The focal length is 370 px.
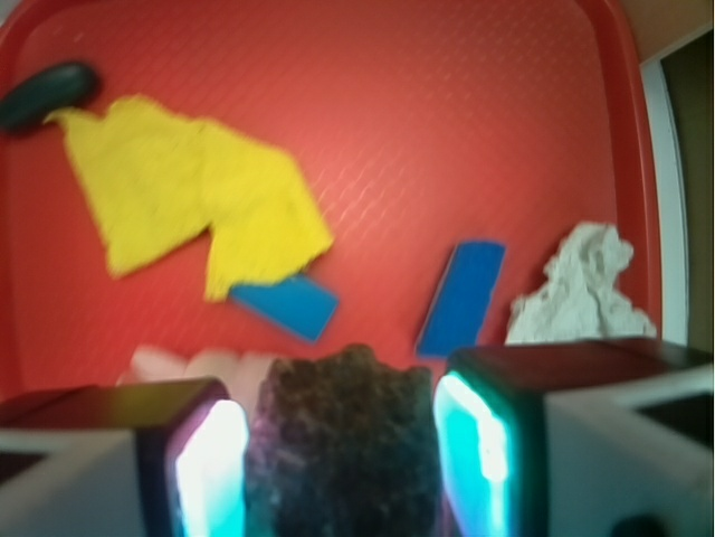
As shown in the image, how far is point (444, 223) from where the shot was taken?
20.9 cm

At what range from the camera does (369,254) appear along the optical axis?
8.18 inches

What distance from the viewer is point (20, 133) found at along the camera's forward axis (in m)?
0.20

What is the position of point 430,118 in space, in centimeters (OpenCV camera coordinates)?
(5.2, -8.9, 20.8)

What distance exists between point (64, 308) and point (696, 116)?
0.41m

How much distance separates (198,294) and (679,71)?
0.33 m

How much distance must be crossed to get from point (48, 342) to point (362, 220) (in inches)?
7.68

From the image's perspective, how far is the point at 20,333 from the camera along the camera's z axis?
20.2 centimetres

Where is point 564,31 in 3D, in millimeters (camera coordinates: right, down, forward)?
(138, -148, 210)

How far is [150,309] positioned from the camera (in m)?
0.20

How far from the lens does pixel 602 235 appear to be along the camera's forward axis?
0.19 meters

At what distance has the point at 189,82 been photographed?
203 mm

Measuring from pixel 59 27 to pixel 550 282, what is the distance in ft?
1.07

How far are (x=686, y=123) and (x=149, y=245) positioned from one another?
0.34 metres

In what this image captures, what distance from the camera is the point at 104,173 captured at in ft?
0.63

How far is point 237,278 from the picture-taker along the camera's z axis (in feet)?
0.60

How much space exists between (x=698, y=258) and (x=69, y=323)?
388mm

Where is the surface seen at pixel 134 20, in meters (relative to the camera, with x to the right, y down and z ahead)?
(-0.121, -0.150, 0.203)
